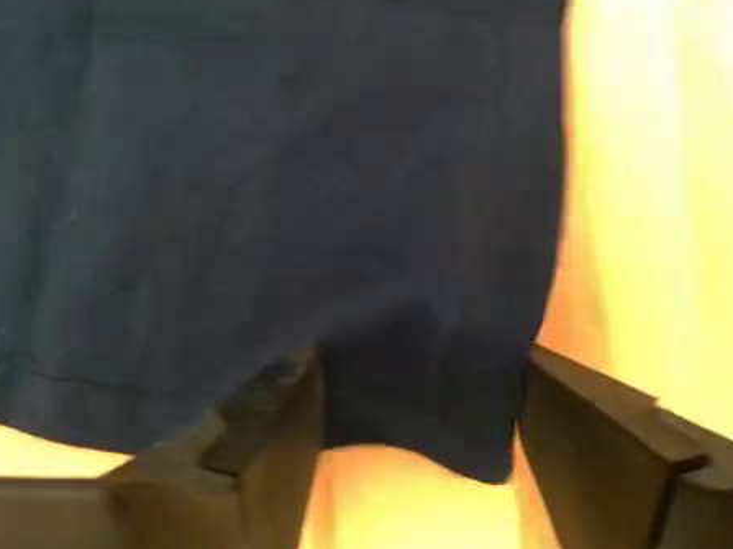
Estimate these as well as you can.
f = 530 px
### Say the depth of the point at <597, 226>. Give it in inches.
5.2 inches

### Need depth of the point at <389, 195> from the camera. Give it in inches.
4.9 inches

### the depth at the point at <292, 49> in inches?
5.1 inches

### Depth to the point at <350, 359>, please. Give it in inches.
4.7 inches

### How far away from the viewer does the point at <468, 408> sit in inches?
4.7 inches

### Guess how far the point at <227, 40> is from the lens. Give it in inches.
5.1 inches

